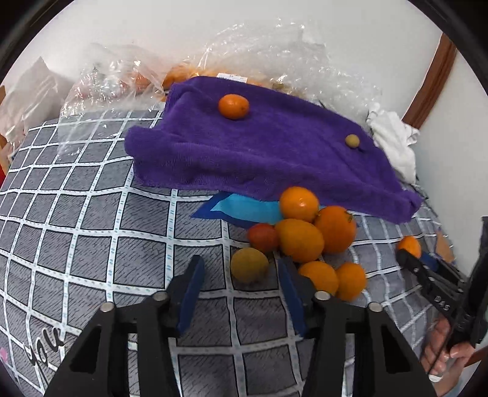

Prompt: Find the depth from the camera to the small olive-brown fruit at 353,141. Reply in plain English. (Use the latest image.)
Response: That's 11 inches.

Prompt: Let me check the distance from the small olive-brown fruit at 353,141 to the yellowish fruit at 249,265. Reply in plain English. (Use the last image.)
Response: My estimate is 12 inches.

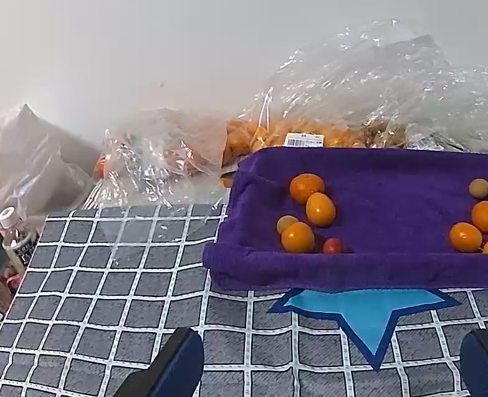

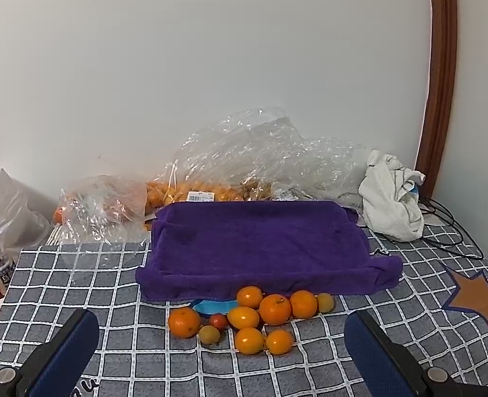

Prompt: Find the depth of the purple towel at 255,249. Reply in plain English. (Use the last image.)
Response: The camera is 19 inches from the purple towel at 255,249.

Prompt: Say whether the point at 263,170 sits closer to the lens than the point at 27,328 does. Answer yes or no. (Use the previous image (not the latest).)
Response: No.

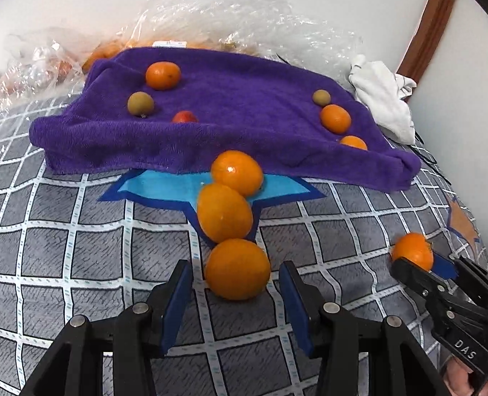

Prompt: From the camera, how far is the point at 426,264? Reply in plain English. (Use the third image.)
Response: Close to 18 inches.

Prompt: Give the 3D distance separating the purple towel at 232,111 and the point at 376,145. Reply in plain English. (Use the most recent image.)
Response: I get 7 inches.

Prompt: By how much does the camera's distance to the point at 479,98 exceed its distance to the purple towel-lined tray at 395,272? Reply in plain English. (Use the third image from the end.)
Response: 7 inches, approximately.

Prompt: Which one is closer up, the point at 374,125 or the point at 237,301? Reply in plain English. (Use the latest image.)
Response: the point at 237,301

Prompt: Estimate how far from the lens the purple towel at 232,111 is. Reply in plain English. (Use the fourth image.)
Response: 9 inches, roughly.

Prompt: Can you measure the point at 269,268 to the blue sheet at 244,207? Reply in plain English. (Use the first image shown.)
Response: Somewhere around 2 inches.

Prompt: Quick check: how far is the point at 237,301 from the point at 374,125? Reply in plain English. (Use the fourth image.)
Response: 11 inches

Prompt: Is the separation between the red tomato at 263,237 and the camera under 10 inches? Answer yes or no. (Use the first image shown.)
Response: Yes.

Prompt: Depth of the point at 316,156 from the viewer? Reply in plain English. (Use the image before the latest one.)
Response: Approximately 26 inches.

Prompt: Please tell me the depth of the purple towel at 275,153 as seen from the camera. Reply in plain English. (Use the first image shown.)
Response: Depth: 8 inches.

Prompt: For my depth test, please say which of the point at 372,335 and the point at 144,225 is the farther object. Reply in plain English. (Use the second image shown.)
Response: The point at 144,225 sits farther back.

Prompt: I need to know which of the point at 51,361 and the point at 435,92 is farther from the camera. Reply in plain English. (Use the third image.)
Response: The point at 435,92 is farther.

